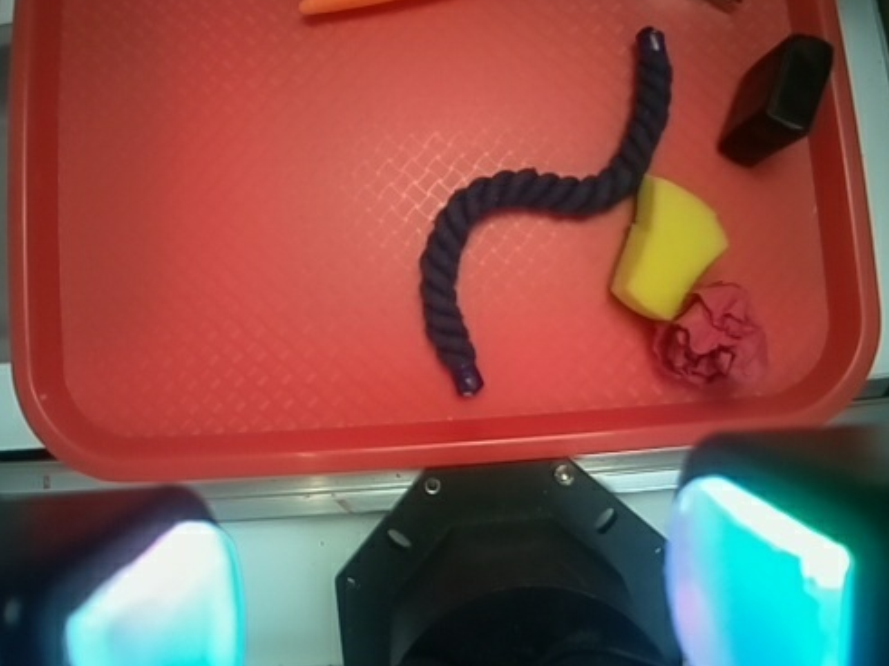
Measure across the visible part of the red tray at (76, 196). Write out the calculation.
Actual size ~ 41.6 cm
Edges: (10, 183), (855, 140)
Size in pixels = sqrt((855 - 10)**2 + (183 - 140)**2) = 846 px
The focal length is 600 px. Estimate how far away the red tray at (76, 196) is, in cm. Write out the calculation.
Distance = focal length * actual size / size in pixels = 600 * 41.6 / 846 = 29.5 cm
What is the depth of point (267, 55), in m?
0.299
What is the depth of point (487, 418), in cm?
28.8
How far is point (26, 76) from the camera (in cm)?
27.9
